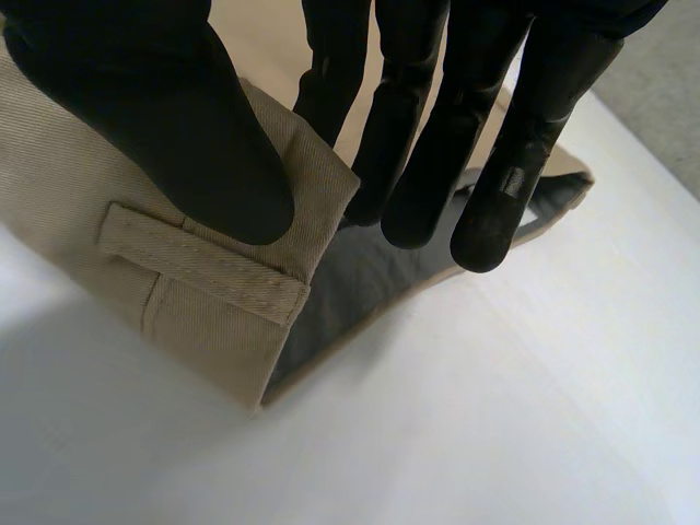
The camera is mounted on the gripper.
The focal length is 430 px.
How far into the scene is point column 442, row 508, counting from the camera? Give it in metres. roughly 0.16 metres
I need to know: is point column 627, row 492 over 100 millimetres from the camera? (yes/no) yes
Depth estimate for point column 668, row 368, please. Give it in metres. roughly 0.30 metres
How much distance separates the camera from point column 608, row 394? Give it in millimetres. roughly 246 millimetres
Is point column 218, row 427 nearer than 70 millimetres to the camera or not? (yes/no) no
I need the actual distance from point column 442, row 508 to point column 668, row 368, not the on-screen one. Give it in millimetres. roughly 238 millimetres
